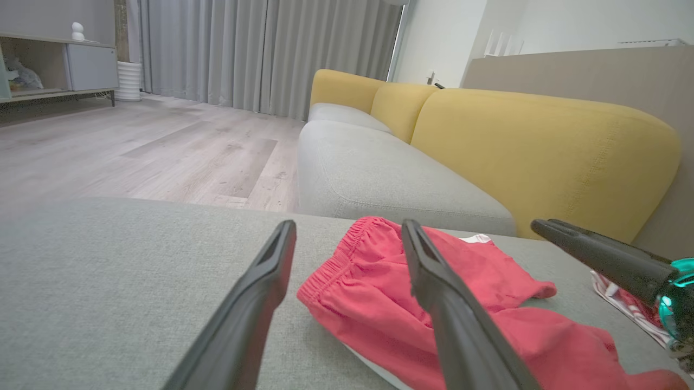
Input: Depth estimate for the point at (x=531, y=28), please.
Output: 1538 millimeters.
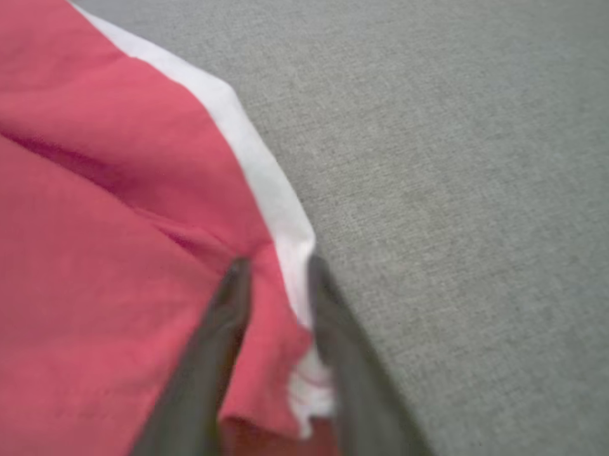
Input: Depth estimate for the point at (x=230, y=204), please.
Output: 95 millimeters.
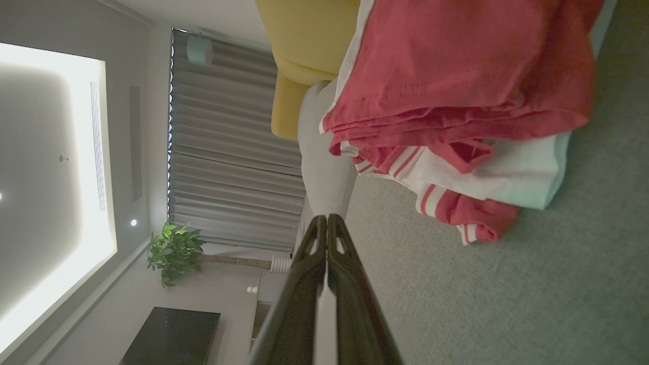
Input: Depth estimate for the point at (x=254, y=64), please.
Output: 3264 millimeters.
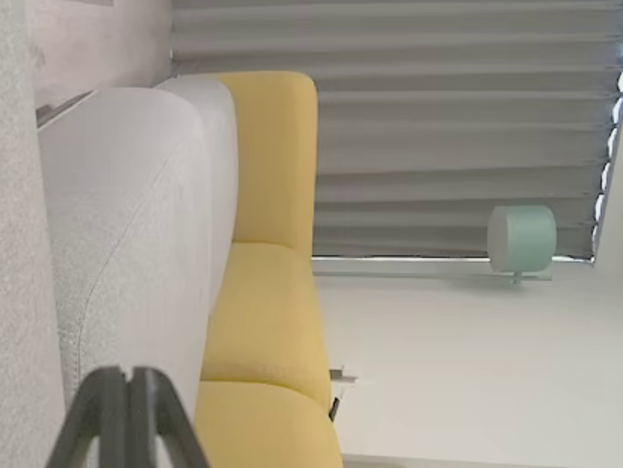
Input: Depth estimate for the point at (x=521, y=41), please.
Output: 3755 millimeters.
